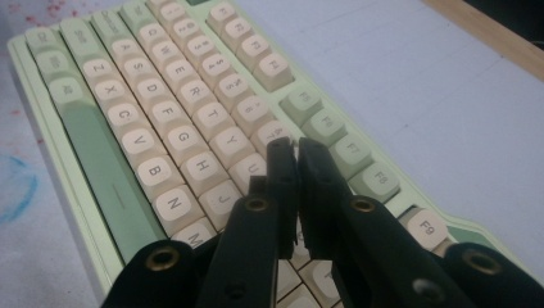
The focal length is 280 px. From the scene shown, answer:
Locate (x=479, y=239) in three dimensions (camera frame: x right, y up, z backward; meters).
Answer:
(0.094, -0.039, -0.125)

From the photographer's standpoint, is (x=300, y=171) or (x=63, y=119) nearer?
(x=300, y=171)

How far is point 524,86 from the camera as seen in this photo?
238mm

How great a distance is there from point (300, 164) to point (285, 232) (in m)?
0.026

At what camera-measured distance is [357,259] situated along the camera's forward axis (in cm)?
6.1

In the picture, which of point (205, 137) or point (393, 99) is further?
point (393, 99)

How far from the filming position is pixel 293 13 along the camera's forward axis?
0.830 feet

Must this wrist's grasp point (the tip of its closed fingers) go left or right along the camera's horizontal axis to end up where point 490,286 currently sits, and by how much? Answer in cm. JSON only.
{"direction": "right", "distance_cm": 3.2}

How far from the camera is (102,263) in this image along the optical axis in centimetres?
11.4

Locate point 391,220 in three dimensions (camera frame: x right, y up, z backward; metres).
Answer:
(0.029, -0.016, -0.066)

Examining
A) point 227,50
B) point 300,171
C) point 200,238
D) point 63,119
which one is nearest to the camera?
point 300,171

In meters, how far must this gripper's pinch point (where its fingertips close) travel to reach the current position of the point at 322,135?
0.036

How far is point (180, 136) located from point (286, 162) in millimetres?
68

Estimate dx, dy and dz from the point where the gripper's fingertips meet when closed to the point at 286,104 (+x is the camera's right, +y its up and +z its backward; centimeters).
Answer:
(-0.1, 3.3, -3.9)

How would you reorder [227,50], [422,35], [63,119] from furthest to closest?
[422,35]
[227,50]
[63,119]

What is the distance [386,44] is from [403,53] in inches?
0.65

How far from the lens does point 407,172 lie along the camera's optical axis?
178 millimetres

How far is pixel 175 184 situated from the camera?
0.126 m

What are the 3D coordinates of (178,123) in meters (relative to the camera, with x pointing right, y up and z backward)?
(-0.047, 0.015, -0.141)

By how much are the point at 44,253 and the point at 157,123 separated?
80 mm

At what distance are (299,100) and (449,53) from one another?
0.189 m

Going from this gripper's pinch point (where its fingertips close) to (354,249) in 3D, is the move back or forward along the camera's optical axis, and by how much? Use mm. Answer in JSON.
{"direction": "back", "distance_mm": 50}

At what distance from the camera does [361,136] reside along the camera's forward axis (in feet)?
0.460

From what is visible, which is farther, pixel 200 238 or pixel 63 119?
pixel 63 119

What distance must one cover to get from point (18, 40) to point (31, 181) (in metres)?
0.089

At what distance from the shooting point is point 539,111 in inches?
8.84

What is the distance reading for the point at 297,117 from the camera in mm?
148
